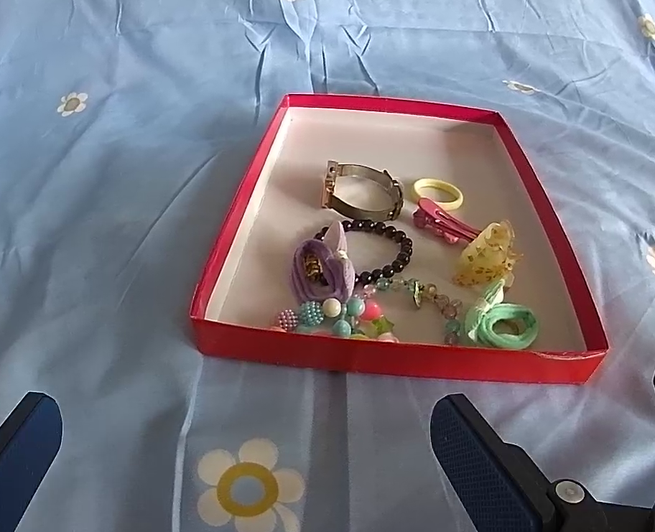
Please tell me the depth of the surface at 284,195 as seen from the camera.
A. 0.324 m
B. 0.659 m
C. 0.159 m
A

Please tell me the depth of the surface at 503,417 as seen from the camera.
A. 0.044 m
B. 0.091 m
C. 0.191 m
C

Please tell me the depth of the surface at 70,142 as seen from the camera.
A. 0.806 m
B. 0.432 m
B

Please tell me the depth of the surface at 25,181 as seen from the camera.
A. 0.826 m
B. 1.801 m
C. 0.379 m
C

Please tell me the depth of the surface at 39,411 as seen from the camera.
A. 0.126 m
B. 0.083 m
B

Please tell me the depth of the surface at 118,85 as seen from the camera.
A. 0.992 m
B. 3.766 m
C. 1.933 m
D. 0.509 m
D

